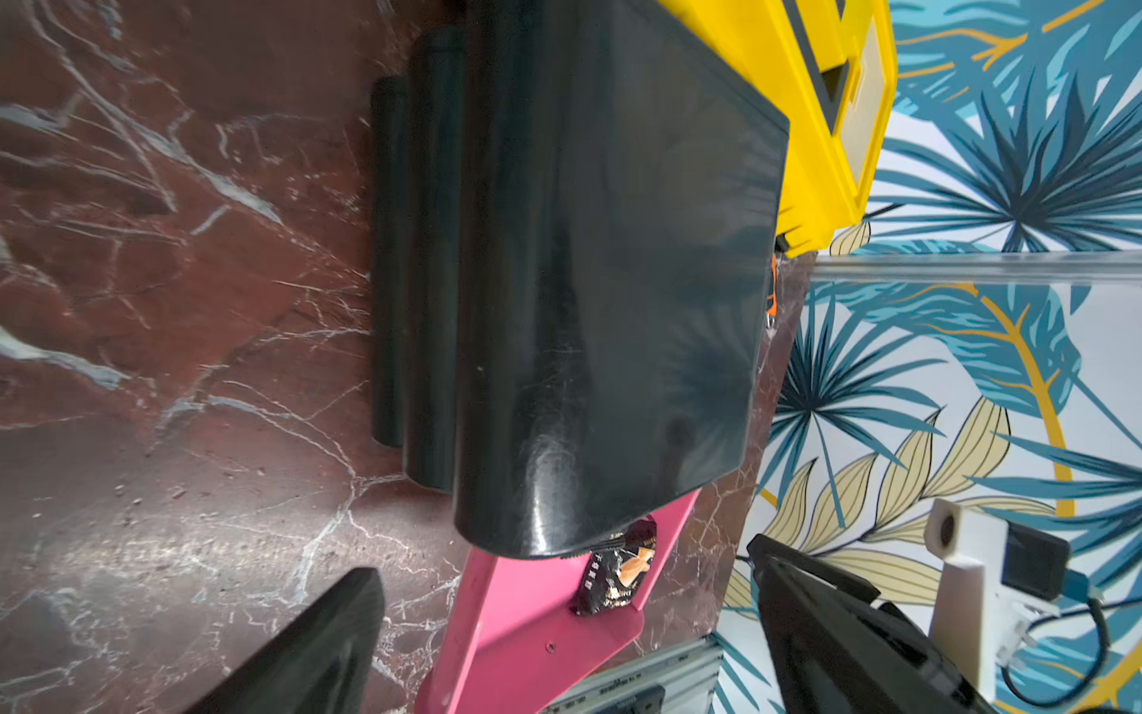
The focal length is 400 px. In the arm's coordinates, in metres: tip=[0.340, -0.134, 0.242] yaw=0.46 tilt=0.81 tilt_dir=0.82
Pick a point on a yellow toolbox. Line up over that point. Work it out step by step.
Yellow toolbox: at (810, 50)
Going straight down, the gripper lands at: (320, 384)
Error right in the image ≈ 0.243 m
Error up in the image ≈ 0.190 m
Image right, in the arm's axes = (cos(yaw), sin(yaw)) = (cos(0.46), sin(0.46)) = (0.896, 0.444)
Image up, in the arm's axes = (-sin(yaw), cos(yaw)) = (-0.444, 0.896)
Move = error right * image right + error up * image up = 0.243 * (0.896, 0.444) + 0.190 * (-0.444, 0.896) = (0.133, 0.278) m
Goal = tip + move = (0.340, -0.134) + (0.133, 0.278) = (0.473, 0.144) m
Length of the move = sqrt(0.133^2 + 0.278^2) = 0.308 m
Lined up before the move (within 0.02 m)? 0.308 >= 0.02, so no
